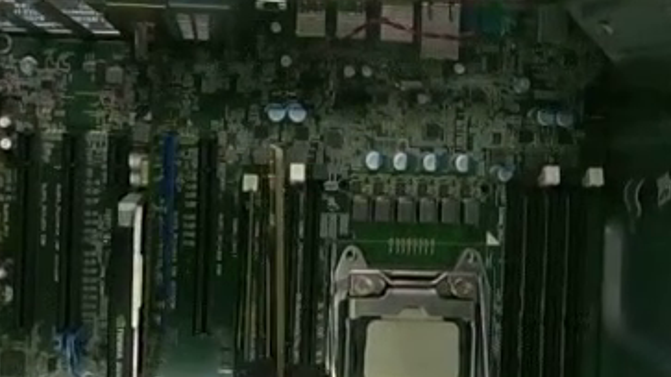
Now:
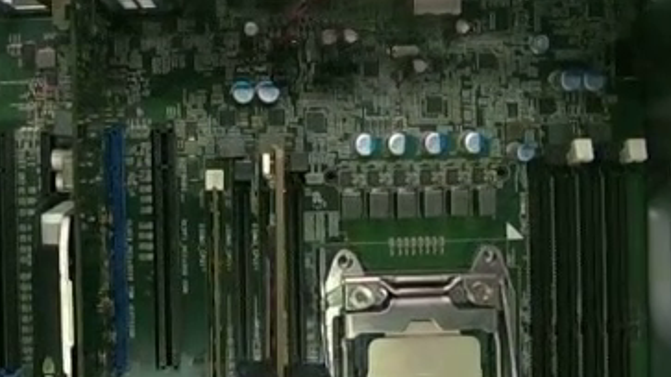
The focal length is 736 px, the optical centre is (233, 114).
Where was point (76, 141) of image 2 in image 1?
[150, 146]
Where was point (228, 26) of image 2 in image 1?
[266, 57]
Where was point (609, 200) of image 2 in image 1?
[572, 217]
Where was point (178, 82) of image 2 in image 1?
[222, 100]
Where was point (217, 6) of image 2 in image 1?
[258, 40]
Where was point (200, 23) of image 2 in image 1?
[243, 53]
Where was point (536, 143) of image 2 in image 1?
[515, 166]
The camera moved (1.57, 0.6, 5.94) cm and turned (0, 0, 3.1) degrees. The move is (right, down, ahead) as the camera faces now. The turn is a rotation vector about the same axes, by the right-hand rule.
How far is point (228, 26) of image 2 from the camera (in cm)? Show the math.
In image 1: (266, 57)
Lens distortion: small
Without the rotation = (266, 57) rotated by (0, 0, -3.1) degrees = (263, 55)
Parallax in x = 263 - 228 = 35 px
Pixels from centre = 263 - 233 = 30 px
Depth = (focal length * move right - pixels from centre * move ahead) / parallax = (736 * 1.57 - 30 * 5.94) / 35 = (1155.52 - 178.2) / 35 = 977.32 / 35 = 27.9 cm
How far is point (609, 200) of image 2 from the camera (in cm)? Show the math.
In image 1: (572, 217)
Lens distortion: small
Without the rotation = (572, 217) rotated by (0, 0, -3.1) degrees = (577, 199)
Parallax in x = 577 - 609 = -32 px
Pixels from centre = 577 - 233 = 344 px
Depth = (focal length * move right - pixels from centre * move ahead) / parallax = (736 * 1.57 - 344 * 5.94) / (-32) = (1155.52 - 2043.36) / (-32) = -887.84 / (-32) = 27.7 cm
